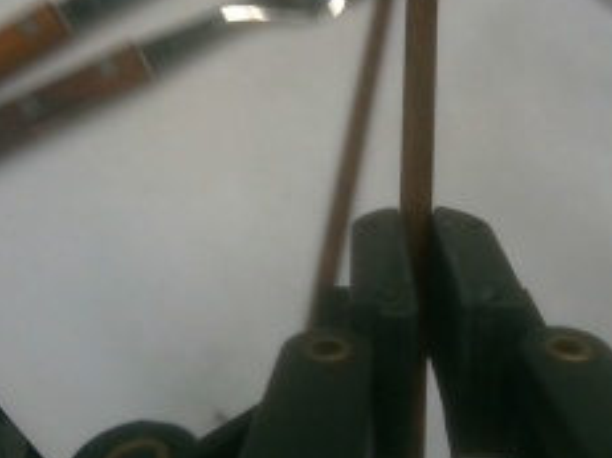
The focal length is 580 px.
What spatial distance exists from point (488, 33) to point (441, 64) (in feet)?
0.062

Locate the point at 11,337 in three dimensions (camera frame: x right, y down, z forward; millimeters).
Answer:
(-89, 33, 187)

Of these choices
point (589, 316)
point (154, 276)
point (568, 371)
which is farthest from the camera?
point (154, 276)

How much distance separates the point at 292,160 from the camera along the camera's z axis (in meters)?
0.182

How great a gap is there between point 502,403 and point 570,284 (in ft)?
0.361

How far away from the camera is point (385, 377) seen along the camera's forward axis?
0.068m

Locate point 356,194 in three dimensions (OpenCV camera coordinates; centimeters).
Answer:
(1.6, -1.1, 17.8)

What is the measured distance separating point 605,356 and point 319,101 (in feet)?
0.443

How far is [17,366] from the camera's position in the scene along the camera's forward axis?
18.5cm

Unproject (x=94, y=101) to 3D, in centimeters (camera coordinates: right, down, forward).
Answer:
(-6.5, -4.0, 18.5)

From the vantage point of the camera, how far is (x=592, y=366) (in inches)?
2.42

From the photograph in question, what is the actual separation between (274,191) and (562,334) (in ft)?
0.405

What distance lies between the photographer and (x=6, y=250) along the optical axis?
191 mm

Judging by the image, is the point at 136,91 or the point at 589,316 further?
the point at 136,91

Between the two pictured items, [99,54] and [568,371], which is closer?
[568,371]

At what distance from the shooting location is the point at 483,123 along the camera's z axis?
0.573 ft

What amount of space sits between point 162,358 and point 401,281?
0.123 meters

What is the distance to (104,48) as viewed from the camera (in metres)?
0.195

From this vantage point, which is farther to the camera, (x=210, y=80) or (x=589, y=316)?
(x=210, y=80)

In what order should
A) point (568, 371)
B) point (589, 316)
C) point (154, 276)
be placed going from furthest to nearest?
1. point (154, 276)
2. point (589, 316)
3. point (568, 371)

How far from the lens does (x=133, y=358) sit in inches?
7.11

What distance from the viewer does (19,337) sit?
186 mm

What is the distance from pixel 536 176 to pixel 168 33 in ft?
0.415
